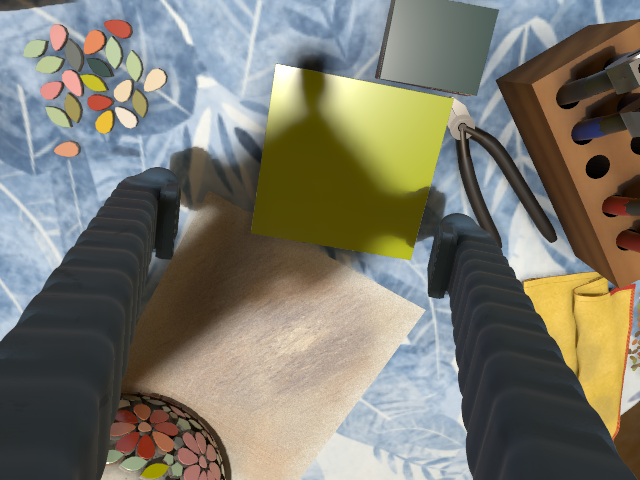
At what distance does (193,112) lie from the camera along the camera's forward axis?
0.399 metres

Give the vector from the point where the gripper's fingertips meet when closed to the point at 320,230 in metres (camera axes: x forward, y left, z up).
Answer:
(0.106, -0.008, 0.002)

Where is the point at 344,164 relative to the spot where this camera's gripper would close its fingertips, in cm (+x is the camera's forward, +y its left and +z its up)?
(8.7, -2.7, 5.3)

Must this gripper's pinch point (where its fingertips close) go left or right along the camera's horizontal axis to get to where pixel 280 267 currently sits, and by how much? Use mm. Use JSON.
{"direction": "left", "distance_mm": 28}

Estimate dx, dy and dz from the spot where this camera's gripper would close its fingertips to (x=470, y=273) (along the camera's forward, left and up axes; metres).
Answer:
(-0.090, -0.072, -0.020)

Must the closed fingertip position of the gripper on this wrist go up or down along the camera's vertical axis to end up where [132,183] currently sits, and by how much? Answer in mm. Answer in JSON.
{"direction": "up", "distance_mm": 24}

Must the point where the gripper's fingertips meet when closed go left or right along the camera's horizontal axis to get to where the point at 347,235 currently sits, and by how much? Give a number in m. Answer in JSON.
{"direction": "right", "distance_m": 0.030}

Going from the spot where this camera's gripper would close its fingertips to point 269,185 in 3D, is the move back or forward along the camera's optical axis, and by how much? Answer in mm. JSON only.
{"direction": "forward", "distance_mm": 92}

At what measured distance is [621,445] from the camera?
1487mm

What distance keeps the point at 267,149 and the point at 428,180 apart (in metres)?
0.130

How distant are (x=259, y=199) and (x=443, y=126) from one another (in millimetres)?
154

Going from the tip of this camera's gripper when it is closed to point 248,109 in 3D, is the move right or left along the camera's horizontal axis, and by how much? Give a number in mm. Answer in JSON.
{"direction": "left", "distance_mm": 50}

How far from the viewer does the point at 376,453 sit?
1.709ft

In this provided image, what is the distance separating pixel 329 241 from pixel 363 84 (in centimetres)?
12.7

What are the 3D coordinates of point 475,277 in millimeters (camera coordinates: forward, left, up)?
(202, -63, -15)

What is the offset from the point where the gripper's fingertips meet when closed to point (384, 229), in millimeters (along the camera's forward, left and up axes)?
(106, -61, 3)

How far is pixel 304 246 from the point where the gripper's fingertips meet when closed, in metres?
0.137

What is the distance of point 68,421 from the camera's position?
8.1 centimetres

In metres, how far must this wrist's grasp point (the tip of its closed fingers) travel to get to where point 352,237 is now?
0.114

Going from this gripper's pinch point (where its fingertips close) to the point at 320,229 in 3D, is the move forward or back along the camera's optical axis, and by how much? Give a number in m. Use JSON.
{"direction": "forward", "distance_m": 0.105}
